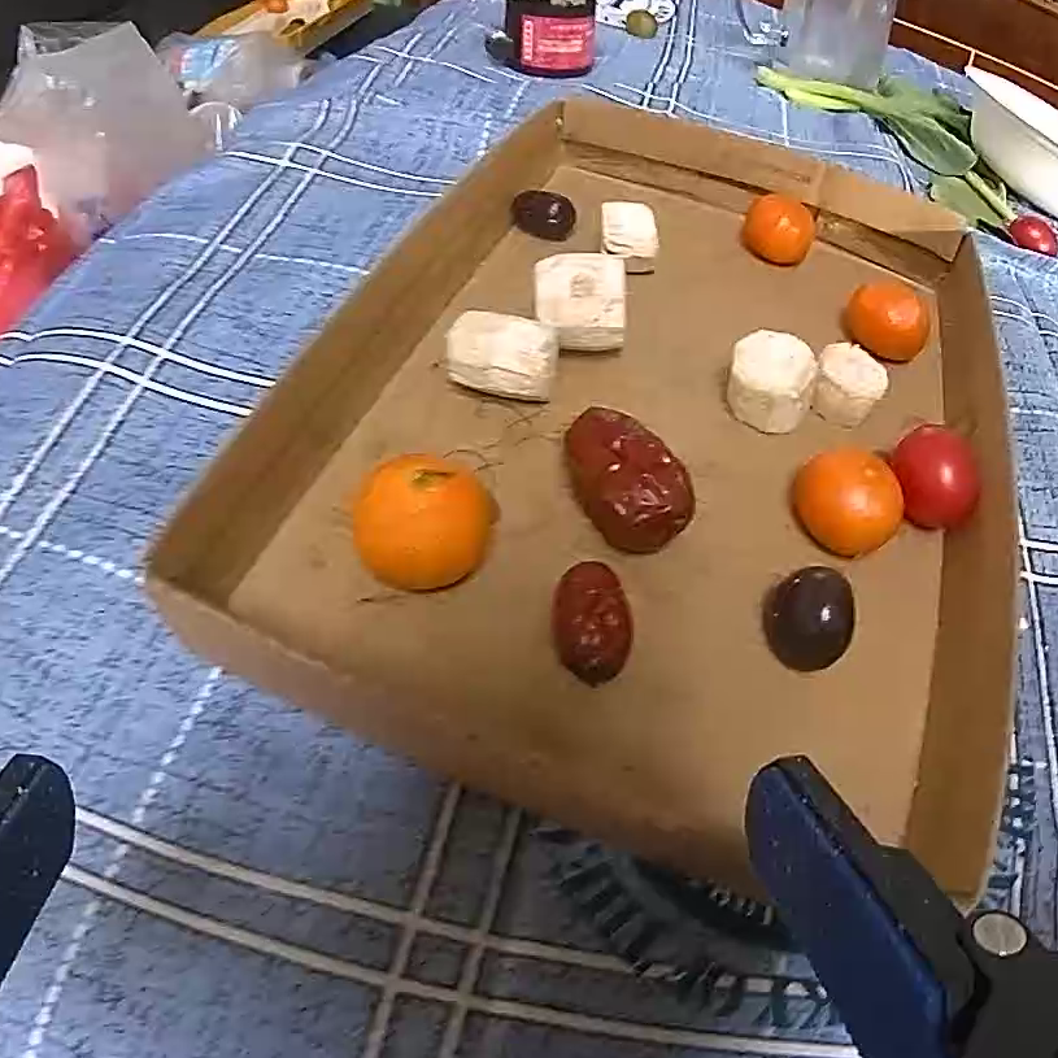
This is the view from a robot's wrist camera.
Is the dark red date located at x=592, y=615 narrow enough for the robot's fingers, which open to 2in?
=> Yes.
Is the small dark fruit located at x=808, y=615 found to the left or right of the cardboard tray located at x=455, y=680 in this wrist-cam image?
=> Right.
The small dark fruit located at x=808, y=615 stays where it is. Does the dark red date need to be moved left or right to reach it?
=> Right.
